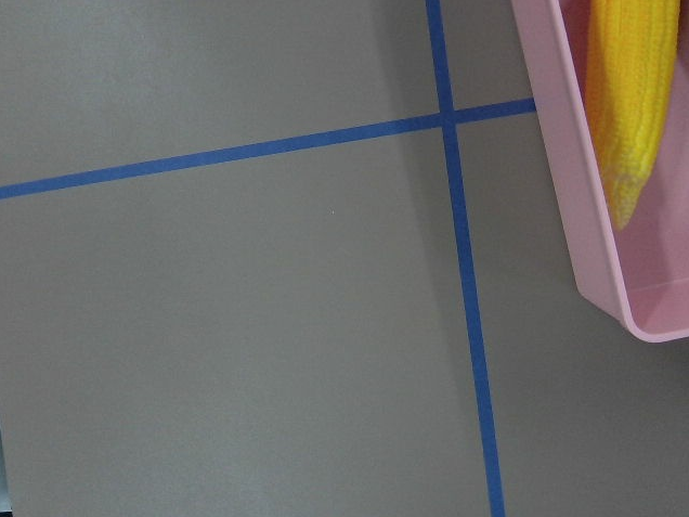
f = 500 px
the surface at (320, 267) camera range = 37.7 centimeters.
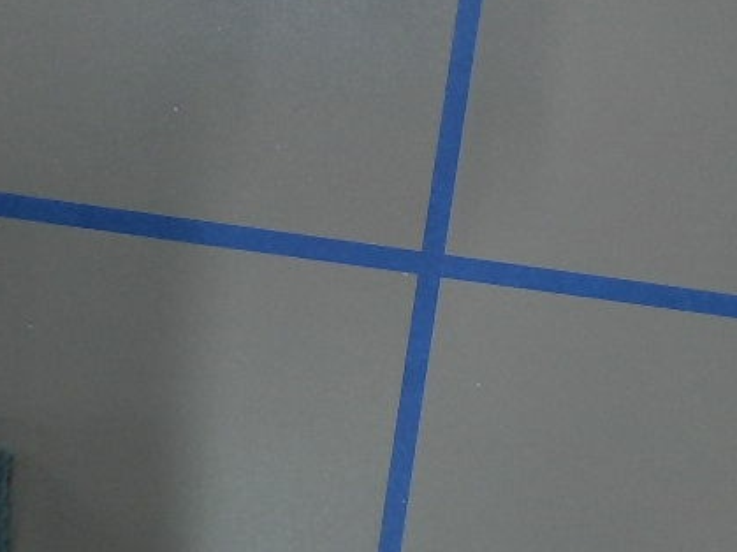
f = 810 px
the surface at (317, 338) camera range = 34.7 centimeters.
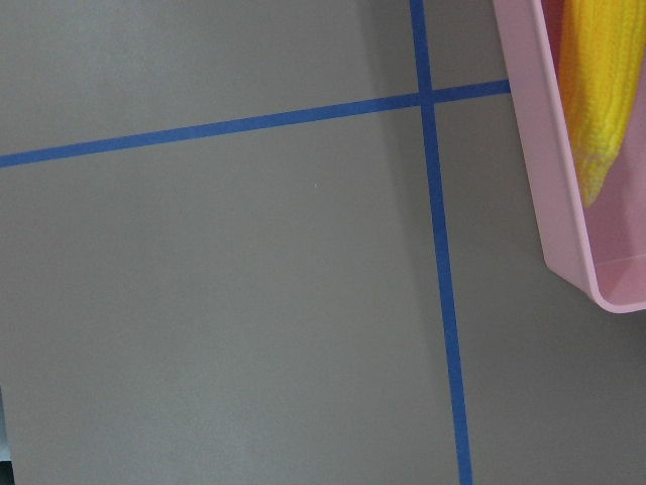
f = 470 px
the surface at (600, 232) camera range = 34.0 centimeters.
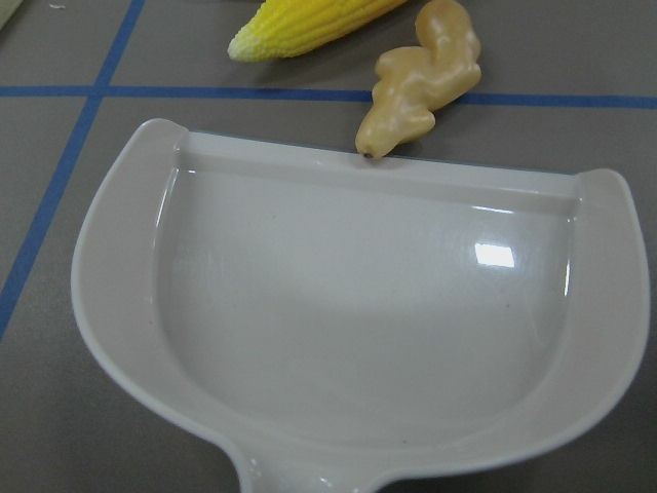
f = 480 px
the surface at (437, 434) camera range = 19.1 centimeters.
